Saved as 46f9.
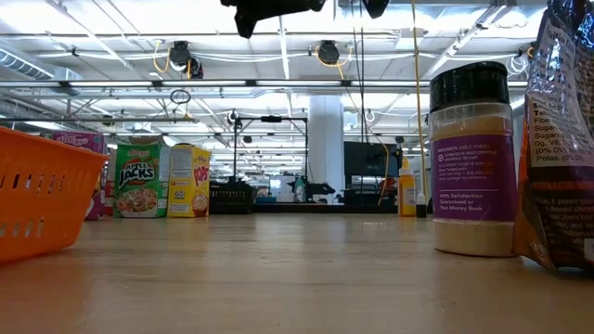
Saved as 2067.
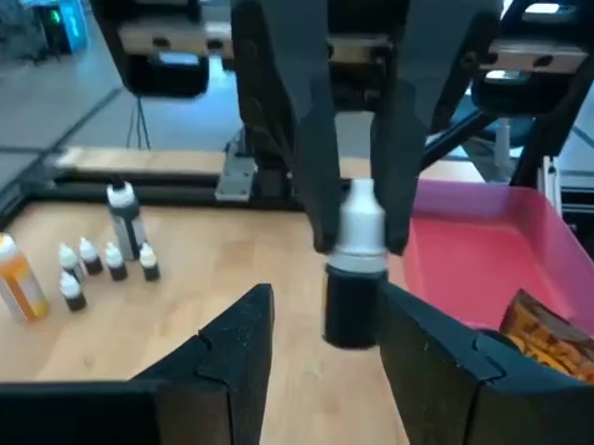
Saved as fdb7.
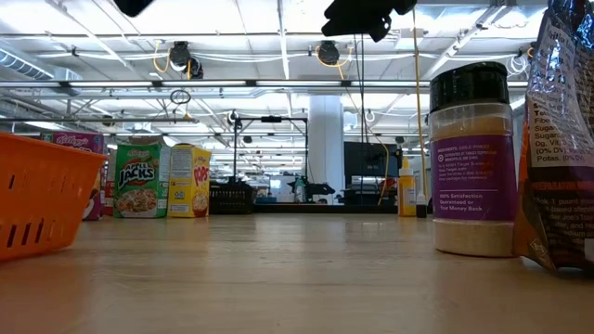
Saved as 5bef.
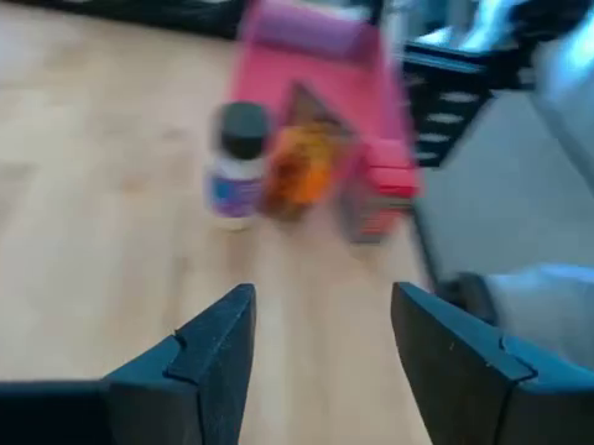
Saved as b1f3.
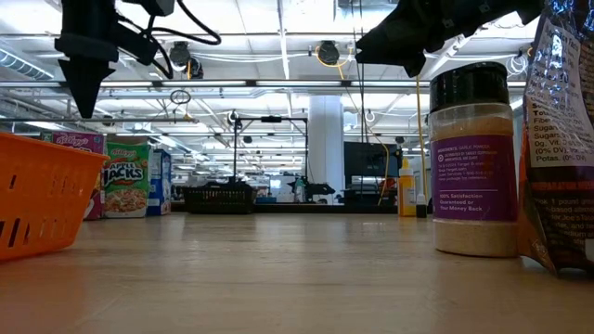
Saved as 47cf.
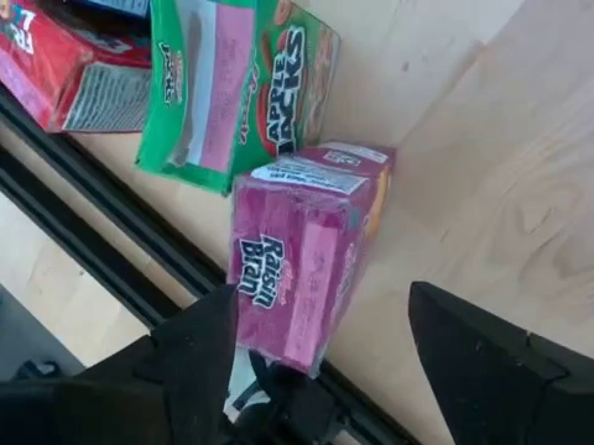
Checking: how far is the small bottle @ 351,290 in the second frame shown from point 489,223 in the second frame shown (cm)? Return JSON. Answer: {"answer_cm": 53.7}
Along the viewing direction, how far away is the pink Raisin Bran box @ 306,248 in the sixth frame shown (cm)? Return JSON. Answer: {"answer_cm": 13.6}
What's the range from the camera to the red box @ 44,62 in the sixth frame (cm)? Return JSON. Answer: {"answer_cm": 15.3}
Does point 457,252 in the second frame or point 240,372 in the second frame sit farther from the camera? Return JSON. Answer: {"answer": "point 457,252 in the second frame"}
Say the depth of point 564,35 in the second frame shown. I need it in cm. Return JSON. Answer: {"answer_cm": 14.9}
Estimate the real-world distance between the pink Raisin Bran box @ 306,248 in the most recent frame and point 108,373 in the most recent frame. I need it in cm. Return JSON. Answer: {"answer_cm": 8.4}
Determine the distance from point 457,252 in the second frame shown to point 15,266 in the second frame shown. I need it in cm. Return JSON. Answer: {"answer_cm": 50.6}
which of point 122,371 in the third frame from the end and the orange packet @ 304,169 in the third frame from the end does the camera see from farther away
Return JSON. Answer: {"answer": "orange packet @ 304,169 in the third frame from the end"}
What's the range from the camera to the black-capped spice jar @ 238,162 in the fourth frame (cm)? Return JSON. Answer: {"answer_cm": 30.3}
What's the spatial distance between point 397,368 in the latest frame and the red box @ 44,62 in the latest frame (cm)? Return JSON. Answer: {"answer_cm": 26.6}
